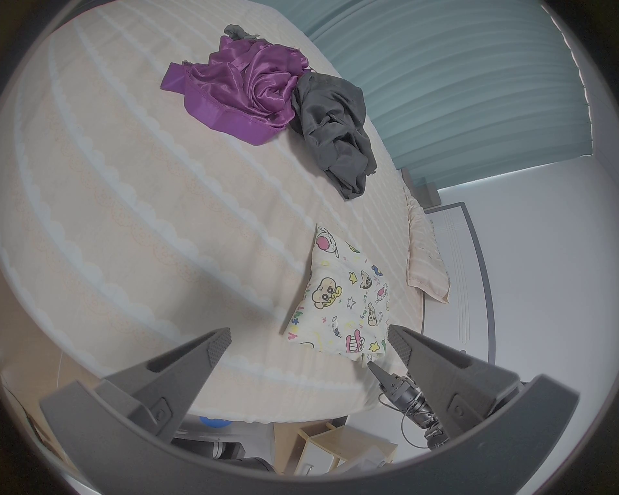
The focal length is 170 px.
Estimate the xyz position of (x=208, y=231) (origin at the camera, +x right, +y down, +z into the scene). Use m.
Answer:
(-0.111, -0.017, 0.166)

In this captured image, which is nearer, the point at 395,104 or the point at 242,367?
the point at 242,367

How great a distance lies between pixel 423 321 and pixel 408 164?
4.588 ft

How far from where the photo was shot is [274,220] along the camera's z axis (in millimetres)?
236

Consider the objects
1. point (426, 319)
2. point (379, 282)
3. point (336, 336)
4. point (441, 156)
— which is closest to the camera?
point (336, 336)

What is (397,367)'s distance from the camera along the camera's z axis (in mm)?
519

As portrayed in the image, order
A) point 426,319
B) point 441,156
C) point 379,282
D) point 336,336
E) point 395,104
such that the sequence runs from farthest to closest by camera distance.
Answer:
1. point 441,156
2. point 395,104
3. point 426,319
4. point 379,282
5. point 336,336

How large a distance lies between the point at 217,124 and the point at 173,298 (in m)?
0.22

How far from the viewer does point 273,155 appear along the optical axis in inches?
10.08

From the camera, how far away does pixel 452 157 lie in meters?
1.12

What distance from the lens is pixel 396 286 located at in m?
0.59

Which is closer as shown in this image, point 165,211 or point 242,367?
point 165,211

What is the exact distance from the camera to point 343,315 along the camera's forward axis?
0.816 ft

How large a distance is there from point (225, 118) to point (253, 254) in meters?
0.19

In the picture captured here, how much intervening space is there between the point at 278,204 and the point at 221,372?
23.1 centimetres

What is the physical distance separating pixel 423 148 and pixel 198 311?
181.4cm

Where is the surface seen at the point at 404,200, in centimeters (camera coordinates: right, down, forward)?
(61.9, -30.5, 98.0)

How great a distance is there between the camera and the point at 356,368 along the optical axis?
12.77 inches

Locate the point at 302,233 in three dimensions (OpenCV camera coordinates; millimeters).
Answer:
(-11, -23, 273)

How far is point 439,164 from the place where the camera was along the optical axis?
4.080 ft

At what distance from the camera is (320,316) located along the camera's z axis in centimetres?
21.3

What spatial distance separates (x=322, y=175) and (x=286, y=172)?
0.11 metres

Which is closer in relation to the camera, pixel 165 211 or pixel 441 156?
pixel 165 211
